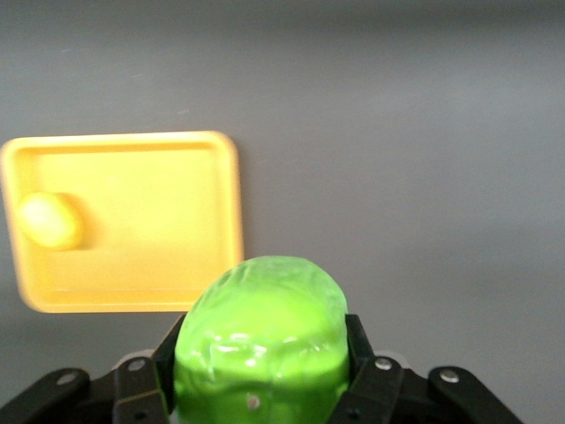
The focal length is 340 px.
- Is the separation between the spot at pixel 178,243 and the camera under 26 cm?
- no
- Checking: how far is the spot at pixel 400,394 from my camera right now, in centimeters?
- 10.0 cm
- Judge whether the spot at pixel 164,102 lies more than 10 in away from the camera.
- yes
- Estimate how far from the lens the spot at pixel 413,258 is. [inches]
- 20.7 in
